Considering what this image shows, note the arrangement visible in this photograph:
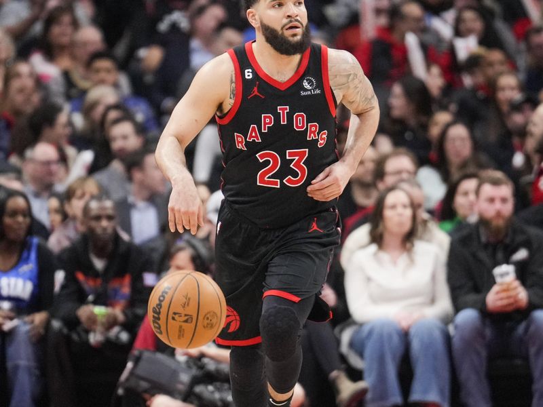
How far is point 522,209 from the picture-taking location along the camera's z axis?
18281mm

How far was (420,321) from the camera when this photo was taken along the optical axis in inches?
580

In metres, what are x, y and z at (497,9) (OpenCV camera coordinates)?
(3.18, -2.73, 27.41)

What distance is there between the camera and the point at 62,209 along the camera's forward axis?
17.8 metres

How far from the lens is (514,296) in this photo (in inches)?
564

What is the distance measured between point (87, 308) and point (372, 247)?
2.36m

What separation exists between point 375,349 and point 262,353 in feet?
11.4

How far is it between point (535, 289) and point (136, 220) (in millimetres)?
4850

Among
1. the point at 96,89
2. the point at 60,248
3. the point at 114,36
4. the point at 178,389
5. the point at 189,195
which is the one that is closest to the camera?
the point at 189,195

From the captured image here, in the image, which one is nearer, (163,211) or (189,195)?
(189,195)

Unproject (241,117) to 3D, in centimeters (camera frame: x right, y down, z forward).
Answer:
(-16, -46, 1034)

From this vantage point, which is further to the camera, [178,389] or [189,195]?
[178,389]

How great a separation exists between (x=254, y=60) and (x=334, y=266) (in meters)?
6.00

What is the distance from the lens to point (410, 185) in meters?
16.4

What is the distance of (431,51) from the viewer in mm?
23797

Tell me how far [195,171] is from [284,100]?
9415 mm

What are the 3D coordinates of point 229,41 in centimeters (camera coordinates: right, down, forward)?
(-48, -184, 2219)

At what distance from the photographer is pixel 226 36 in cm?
2227

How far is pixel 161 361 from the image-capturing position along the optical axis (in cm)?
1399

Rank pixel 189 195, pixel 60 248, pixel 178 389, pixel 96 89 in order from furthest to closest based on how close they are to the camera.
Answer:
pixel 96 89
pixel 60 248
pixel 178 389
pixel 189 195

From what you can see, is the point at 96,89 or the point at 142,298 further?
the point at 96,89

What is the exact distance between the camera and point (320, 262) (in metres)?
10.5

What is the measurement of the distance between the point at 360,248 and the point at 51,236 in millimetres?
3168
